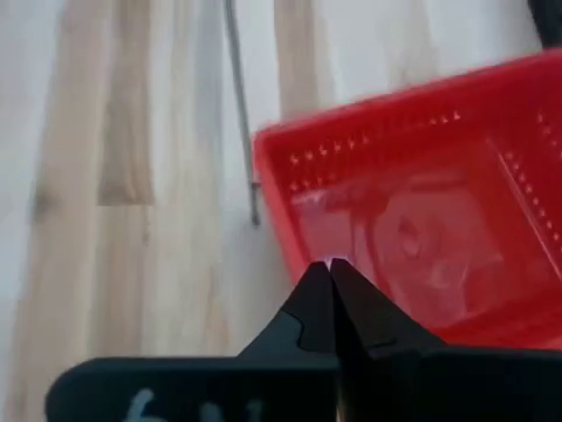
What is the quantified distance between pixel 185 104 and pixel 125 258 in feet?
0.399

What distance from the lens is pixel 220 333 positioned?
0.787 ft

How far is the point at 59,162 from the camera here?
0.892 ft

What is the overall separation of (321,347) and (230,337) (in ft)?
0.630

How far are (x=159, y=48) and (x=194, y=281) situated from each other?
0.189 meters

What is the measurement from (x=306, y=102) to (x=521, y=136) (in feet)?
0.490

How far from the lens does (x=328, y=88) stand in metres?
0.298

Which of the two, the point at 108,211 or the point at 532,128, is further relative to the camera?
the point at 108,211

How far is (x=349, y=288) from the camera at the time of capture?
3.33 inches

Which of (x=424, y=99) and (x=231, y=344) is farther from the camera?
(x=231, y=344)

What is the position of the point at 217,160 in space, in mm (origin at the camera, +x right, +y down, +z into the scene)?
(-46, -37, 276)

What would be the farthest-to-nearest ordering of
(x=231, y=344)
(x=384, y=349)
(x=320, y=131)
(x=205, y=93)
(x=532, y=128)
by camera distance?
1. (x=205, y=93)
2. (x=231, y=344)
3. (x=532, y=128)
4. (x=320, y=131)
5. (x=384, y=349)

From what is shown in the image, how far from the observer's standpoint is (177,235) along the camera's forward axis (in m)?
0.259

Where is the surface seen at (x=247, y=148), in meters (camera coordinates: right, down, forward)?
(-0.025, -0.046, 0.281)

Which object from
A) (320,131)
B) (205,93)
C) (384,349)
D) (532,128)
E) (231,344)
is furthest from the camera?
(205,93)

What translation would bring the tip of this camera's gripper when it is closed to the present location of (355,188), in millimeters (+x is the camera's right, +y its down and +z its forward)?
(30, -32, 103)

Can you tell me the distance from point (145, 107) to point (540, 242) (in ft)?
0.902

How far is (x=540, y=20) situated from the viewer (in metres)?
0.321

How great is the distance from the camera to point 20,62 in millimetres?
296

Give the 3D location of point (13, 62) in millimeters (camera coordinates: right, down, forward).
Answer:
(-209, -116, 296)

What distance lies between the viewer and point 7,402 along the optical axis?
8.84 inches

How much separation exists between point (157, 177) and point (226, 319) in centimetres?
11.0

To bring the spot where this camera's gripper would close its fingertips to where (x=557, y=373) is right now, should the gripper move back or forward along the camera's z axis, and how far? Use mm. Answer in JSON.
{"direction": "back", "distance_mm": 74}

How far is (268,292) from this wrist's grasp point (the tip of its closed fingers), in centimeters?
14.5

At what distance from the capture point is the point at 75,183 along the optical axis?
0.267 meters

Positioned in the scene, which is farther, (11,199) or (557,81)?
(11,199)

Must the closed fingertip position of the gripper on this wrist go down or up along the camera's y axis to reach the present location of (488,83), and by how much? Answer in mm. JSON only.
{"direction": "up", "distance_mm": 78}
